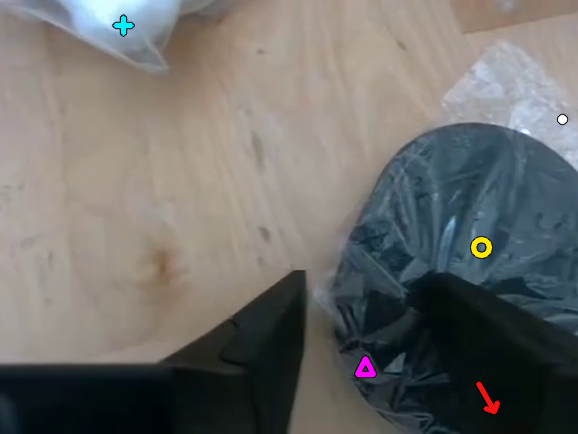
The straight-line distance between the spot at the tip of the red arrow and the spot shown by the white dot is 8.7 centimeters.
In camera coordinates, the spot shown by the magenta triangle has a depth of 9.1 centimeters.
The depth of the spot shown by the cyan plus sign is 10.7 centimeters.
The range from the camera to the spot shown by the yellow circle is 9.2 centimeters.
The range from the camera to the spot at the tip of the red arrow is 6.7 centimeters.
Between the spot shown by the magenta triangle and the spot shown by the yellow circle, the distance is 4.1 centimeters.
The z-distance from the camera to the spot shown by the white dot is 10.6 centimeters.
